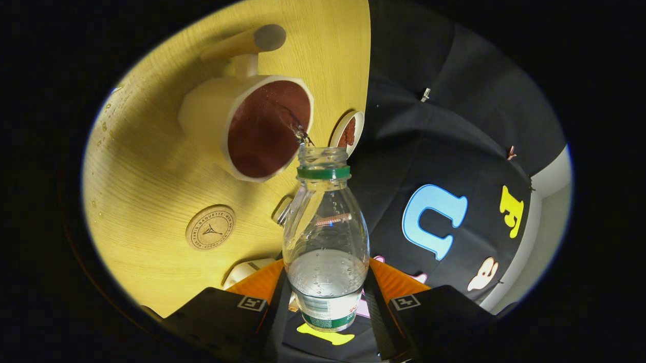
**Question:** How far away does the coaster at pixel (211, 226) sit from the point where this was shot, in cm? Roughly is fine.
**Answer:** 21 cm

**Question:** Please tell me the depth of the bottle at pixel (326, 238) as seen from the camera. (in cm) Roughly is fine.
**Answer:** 9 cm

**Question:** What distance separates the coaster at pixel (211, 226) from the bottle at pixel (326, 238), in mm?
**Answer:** 212 mm

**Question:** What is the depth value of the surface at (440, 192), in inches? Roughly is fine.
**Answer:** 24 in

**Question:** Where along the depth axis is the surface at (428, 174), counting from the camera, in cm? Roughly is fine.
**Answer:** 65 cm

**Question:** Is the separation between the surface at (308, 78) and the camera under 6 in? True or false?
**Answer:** false

